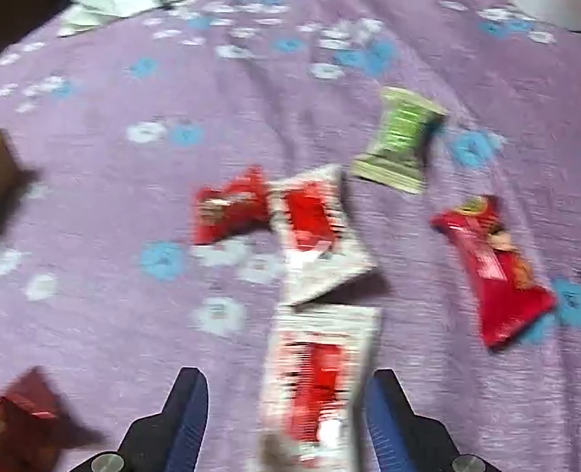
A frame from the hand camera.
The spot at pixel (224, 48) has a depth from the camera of 30.9 cm.
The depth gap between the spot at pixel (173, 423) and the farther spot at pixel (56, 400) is 7.2 cm.
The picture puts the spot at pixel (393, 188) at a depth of 21.1 cm.
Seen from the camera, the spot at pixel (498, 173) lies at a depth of 19.1 cm.
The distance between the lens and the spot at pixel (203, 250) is 20.4 cm.
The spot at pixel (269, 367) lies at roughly 16.0 cm from the camera.
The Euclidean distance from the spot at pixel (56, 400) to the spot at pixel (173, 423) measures 10.7 cm.
